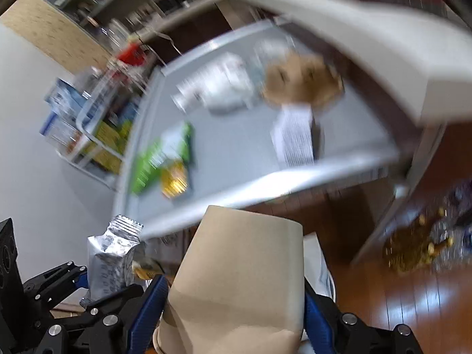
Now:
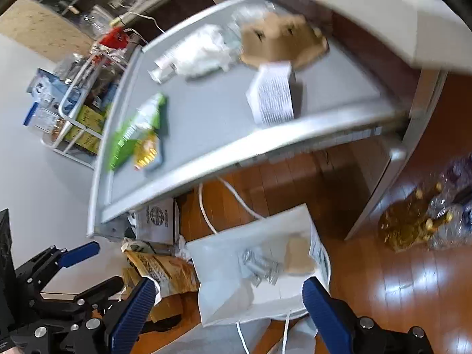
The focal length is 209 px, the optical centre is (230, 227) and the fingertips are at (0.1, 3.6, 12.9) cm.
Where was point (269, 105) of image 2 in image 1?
[291, 148]
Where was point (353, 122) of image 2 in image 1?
[364, 166]
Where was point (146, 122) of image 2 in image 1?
[174, 152]
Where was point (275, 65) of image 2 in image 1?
[297, 108]
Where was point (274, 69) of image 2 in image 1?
[297, 113]
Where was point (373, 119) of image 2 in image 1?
[381, 163]
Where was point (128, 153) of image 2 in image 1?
[153, 179]
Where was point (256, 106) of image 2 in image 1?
[280, 147]
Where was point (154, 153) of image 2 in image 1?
[182, 182]
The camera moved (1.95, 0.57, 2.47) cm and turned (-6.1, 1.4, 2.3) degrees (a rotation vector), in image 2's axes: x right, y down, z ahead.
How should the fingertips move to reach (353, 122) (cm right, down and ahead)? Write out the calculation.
In image 1: (364, 166)
Lens distortion: too large to triangulate
Depth by eye: about 13.0 cm
Right of the camera: about 9.8 cm
Down from the camera: about -8.5 cm
From the fingertips = (right, down, depth) - fingertips = (9.8, -8.5, 13.0) - (0.1, 3.6, 12.9) = (9.7, -12.1, 0.1) cm
If I closed now, would that point be between the fingertips? no
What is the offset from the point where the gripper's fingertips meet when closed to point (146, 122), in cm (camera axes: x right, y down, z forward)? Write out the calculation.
In image 1: (174, 152)
Lens distortion: too large to triangulate
Depth by eye: about 22.1 cm
Right of the camera: about -10.5 cm
Down from the camera: about -13.1 cm
From the fingertips = (right, down, depth) - fingertips = (-10.5, -13.1, 22.1) - (0.1, 3.6, 12.9) = (-10.6, -16.7, 9.2) cm
If I closed now, would that point be between the fingertips? no
